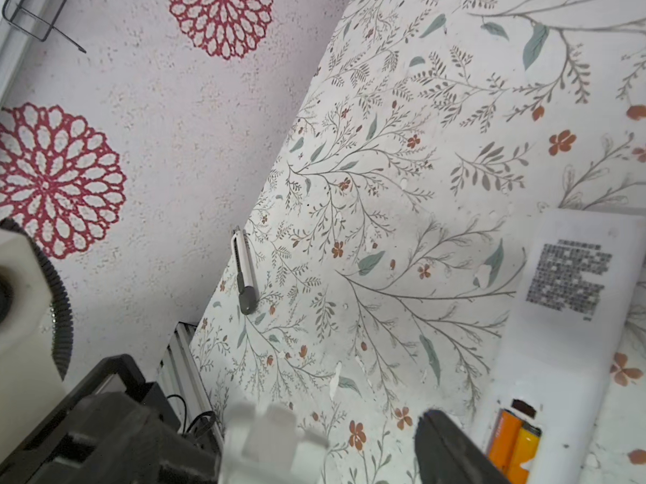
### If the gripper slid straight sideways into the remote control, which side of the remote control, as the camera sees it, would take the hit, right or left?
left

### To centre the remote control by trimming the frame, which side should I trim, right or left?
left

